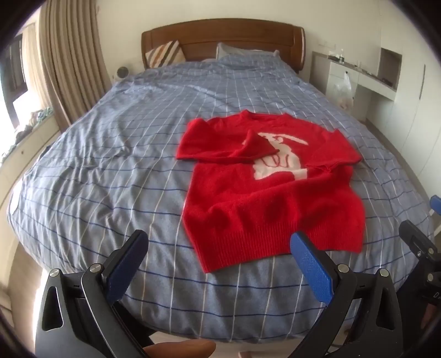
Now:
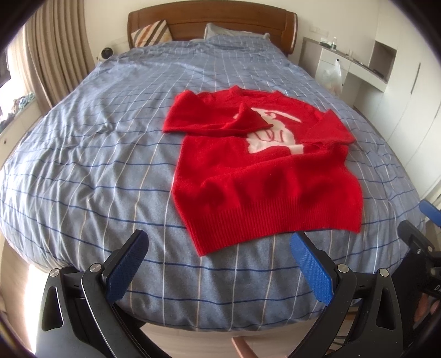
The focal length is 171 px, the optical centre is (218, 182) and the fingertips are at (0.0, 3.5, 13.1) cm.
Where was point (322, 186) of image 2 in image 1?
[323, 209]
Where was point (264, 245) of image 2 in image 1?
[264, 265]
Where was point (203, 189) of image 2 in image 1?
[210, 214]
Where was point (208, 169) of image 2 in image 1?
[216, 196]
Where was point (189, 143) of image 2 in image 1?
[200, 170]
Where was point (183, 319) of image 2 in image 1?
[187, 328]
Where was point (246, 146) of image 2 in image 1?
[252, 173]
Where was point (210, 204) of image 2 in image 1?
[216, 228]
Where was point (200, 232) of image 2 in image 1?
[206, 252]
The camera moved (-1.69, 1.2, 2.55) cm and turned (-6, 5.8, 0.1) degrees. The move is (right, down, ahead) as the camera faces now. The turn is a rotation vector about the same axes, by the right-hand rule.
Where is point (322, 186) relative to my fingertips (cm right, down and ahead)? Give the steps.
Same point in image 1: (323, 209)
Lens distortion: significant, but it mostly cancels in the depth
Without the rotation = (323, 209) rotated by (6, -5.8, -0.1) degrees = (300, 190)
Parallax in x = 300 - 322 = -22 px
Pixels from centre = 300 - 218 = 82 px
Depth = (focal length × move right - pixels from centre × move ahead) / parallax = (171 × (-1.69) - 82 × 2.55) / (-22) = (-288.99 - 209.1) / (-22) = -498.09 / (-22) = 22.6 cm
Right of the camera ≈ 16.0 cm
Down from the camera ≈ 0.7 cm
From the fingertips = (right, down, depth) - fingertips = (16.0, 0.7, 22.6) - (0.0, 3.5, 13.1) = (16.0, -2.8, 9.5) cm
Would closing now pinch that exact spot? no
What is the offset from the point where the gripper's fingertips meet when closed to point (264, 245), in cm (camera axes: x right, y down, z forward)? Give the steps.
Same point in image 1: (264, 265)
Lens distortion: too large to triangulate
Depth ≈ 20.4 cm
Right of the camera ≈ 6.0 cm
Down from the camera ≈ 8.2 cm
From the fingertips = (right, down, depth) - fingertips = (6.0, 8.2, 20.4) - (0.0, 3.5, 13.1) = (6.0, 4.7, 7.3) cm
Would closing now pinch that exact spot? no
